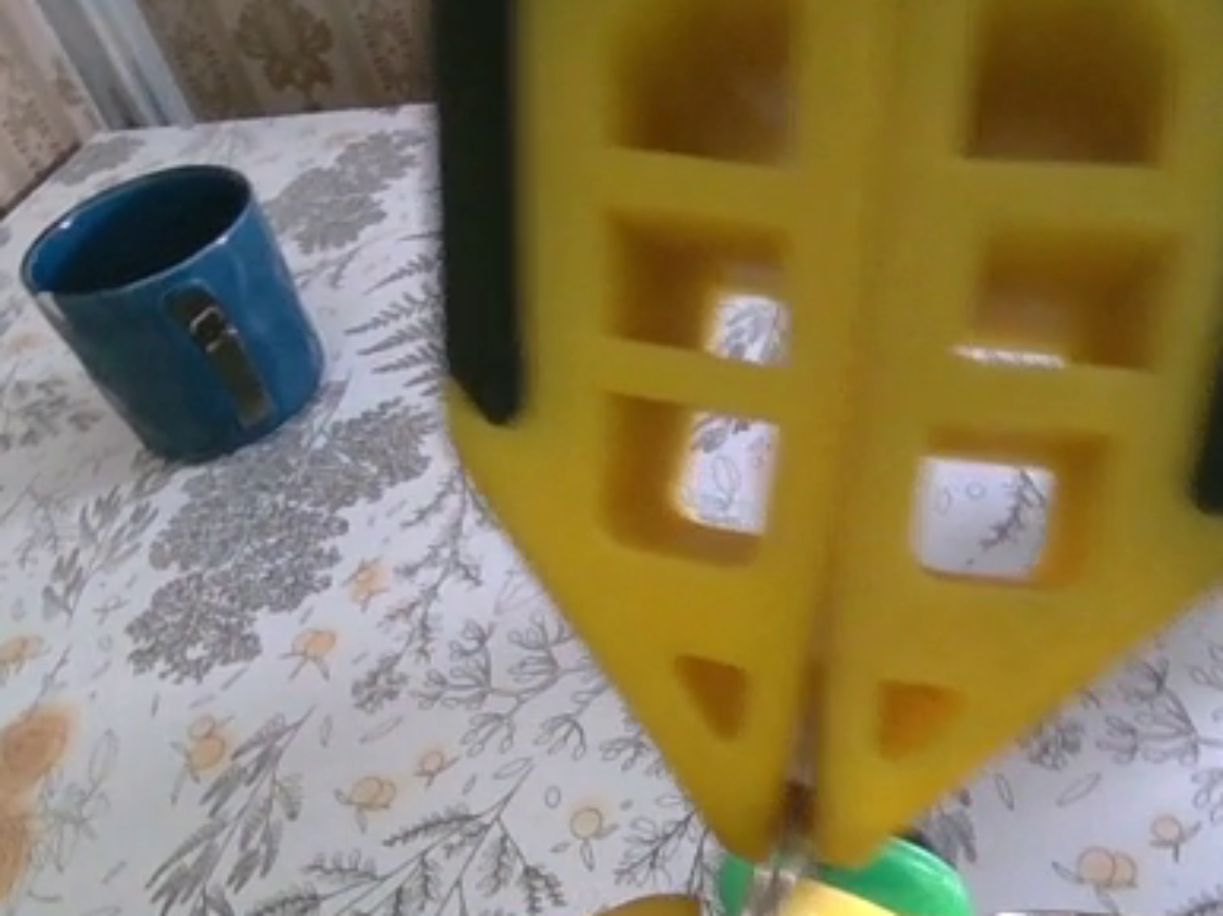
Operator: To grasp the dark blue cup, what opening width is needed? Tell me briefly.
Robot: Something like 3.2 in.
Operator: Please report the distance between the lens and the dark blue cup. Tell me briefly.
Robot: Close to 16.9 in.
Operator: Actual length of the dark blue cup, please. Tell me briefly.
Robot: It comes to about 4.6 in.
